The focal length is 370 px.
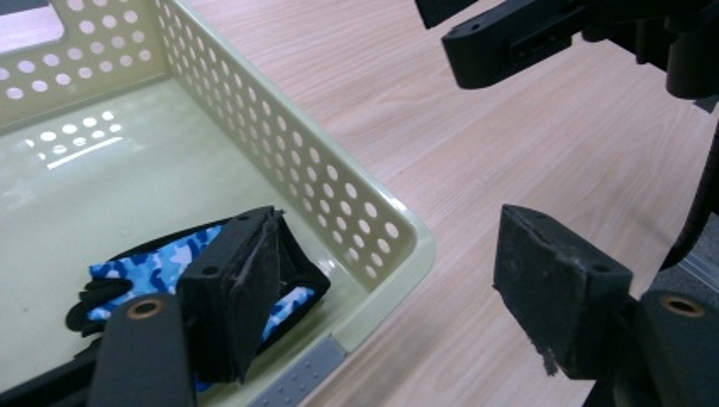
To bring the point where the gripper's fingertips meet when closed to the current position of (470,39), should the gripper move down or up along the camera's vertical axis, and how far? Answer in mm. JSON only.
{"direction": "up", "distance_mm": 61}

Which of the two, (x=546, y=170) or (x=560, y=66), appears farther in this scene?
(x=560, y=66)

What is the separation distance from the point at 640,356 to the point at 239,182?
0.247 metres

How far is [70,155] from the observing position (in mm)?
253

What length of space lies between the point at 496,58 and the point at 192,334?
123 mm

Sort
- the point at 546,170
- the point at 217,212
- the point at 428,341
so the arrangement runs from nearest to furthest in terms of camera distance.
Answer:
the point at 428,341 < the point at 217,212 < the point at 546,170

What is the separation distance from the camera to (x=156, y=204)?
0.798ft

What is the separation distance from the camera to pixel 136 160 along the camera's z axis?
260mm

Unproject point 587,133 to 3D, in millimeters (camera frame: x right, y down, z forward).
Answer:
(239, -72, 379)

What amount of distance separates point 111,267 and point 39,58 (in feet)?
0.550

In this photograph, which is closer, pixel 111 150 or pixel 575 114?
pixel 111 150

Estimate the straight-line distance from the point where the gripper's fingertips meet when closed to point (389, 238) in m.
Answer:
0.075

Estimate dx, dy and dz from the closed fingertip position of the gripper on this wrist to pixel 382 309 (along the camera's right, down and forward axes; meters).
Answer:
(-0.001, 0.035, 0.031)

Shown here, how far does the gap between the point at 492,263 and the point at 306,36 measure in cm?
29.9

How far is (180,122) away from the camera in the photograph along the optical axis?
0.287 m

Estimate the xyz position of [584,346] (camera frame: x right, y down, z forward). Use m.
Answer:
(0.042, 0.027, 0.068)

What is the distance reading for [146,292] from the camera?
188 millimetres

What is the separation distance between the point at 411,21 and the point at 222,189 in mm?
334

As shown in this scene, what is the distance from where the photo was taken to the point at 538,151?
347 mm

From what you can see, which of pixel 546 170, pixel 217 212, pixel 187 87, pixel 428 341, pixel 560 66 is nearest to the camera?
pixel 428 341

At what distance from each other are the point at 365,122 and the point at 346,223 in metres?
0.144

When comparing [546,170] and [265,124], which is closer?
[265,124]

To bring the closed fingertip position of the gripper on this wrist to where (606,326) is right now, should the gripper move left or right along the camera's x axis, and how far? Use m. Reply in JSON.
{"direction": "right", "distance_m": 0.034}

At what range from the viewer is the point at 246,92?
22.5cm

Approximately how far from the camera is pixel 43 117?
26.6 centimetres

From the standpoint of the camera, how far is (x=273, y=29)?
39.0 centimetres

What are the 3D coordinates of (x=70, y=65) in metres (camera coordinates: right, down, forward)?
(-0.207, -0.099, 0.262)
